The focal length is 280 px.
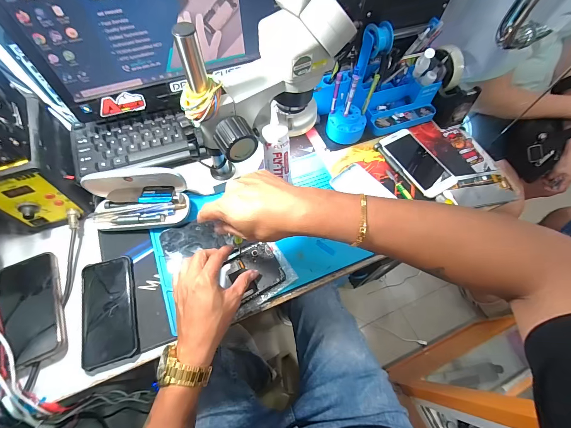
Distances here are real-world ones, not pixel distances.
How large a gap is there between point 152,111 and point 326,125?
0.332 metres

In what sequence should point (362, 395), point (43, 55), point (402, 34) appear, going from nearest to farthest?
point (43, 55) → point (362, 395) → point (402, 34)

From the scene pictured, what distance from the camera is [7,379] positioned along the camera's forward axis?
326mm

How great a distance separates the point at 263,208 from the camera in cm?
28.7

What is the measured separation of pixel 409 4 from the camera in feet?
1.595

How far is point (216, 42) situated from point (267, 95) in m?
0.134

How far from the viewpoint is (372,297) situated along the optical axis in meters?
1.205

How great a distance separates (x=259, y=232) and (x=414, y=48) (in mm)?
512

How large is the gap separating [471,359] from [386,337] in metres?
0.470

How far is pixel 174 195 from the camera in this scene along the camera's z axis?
47.1 centimetres

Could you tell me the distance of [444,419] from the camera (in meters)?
0.673

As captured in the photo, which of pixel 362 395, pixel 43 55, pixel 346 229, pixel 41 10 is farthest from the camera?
pixel 362 395

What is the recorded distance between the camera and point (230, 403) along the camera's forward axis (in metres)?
0.528

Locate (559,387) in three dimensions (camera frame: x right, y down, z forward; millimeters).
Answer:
(193, 123, 196)

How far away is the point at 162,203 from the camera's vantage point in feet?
1.551

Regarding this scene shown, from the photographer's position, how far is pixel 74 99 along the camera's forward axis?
417mm

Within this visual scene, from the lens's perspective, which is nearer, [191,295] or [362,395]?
[191,295]

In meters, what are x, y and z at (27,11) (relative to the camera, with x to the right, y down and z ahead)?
(-0.302, -0.237, 0.325)

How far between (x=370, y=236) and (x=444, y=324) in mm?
1149

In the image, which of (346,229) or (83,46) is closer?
(346,229)

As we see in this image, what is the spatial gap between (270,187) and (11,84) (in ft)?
1.357

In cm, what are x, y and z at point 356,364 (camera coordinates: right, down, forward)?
(13.4, 28.2, 52.1)

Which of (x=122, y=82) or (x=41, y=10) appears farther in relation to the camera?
(x=122, y=82)
